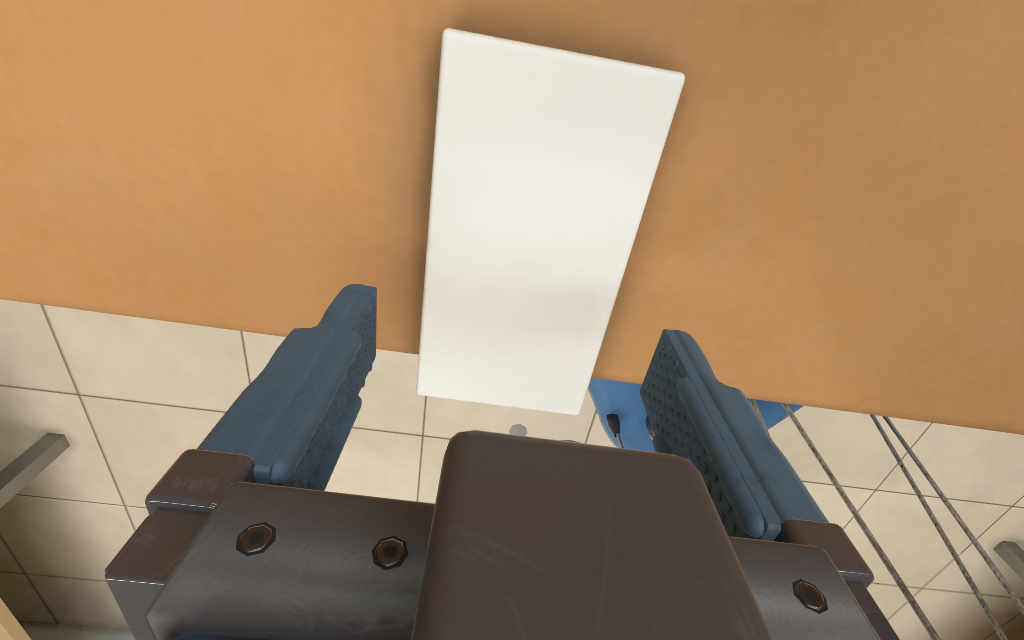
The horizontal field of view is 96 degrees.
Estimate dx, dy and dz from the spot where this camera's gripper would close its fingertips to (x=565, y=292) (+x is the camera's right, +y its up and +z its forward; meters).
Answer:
(0.020, 0.019, 0.032)

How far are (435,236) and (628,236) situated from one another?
2.93 inches

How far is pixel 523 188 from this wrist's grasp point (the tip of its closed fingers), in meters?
0.057

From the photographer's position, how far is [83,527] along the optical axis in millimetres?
1656

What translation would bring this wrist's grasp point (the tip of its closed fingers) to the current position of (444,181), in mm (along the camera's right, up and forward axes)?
(-26, 58, 9)

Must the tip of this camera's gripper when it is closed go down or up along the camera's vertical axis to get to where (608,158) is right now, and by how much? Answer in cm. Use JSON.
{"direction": "up", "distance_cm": 6.5}

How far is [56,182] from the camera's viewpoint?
0.600ft

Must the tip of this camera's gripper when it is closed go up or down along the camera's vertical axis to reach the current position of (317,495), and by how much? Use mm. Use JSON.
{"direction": "down", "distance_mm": 18}

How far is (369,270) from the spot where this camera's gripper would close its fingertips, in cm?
8.3

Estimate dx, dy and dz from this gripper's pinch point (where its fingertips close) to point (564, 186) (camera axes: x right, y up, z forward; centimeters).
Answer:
(1.8, 5.6, 1.0)

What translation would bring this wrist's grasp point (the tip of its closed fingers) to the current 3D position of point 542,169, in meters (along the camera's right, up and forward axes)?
(0.009, 0.062, 0.007)

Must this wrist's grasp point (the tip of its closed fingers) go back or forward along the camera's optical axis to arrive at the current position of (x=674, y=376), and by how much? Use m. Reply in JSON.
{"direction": "back", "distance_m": 0.019}

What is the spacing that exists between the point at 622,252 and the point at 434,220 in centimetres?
7.4

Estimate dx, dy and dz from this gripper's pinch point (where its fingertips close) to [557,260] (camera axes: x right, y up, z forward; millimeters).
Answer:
(16, 31, 24)

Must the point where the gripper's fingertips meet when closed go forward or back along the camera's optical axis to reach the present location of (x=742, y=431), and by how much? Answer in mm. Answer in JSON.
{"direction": "back", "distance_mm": 45}

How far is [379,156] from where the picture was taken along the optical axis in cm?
17.7

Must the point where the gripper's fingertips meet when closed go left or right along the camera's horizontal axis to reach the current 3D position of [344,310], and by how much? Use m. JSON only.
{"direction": "left", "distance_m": 0.049}

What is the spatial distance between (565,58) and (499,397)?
0.465 feet

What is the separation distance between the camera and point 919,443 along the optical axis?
1.418 metres

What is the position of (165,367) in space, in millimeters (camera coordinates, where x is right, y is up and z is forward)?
(-970, -133, 1288)
